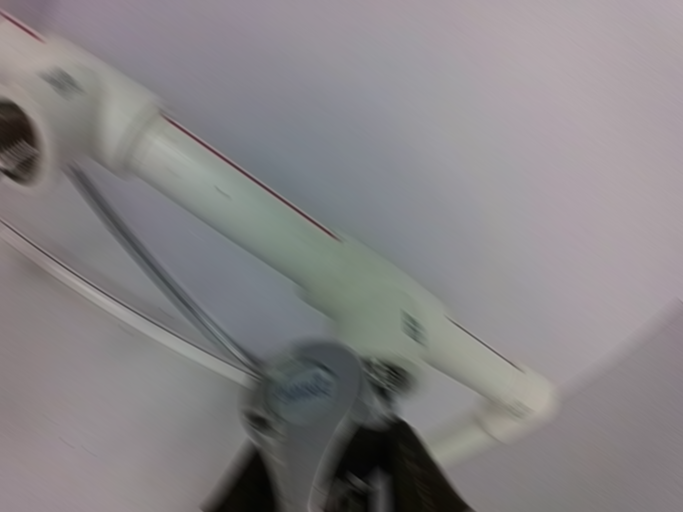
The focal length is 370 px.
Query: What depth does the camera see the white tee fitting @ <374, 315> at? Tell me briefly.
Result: It's roughly 137 millimetres from the lens.
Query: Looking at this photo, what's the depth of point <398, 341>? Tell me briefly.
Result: About 129 millimetres.
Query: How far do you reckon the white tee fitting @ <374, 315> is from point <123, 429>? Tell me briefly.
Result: approx 399 millimetres
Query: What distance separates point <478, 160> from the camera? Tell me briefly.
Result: It's about 381 millimetres away.
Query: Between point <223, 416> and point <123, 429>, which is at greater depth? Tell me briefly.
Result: Farther: point <223, 416>
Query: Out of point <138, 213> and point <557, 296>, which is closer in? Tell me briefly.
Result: That's point <557, 296>.
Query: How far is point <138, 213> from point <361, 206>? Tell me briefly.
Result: Approximately 391 millimetres.
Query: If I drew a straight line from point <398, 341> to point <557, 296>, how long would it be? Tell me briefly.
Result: Approximately 369 millimetres.
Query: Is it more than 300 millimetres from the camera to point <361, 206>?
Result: Yes
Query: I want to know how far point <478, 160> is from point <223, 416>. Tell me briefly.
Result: 469 millimetres
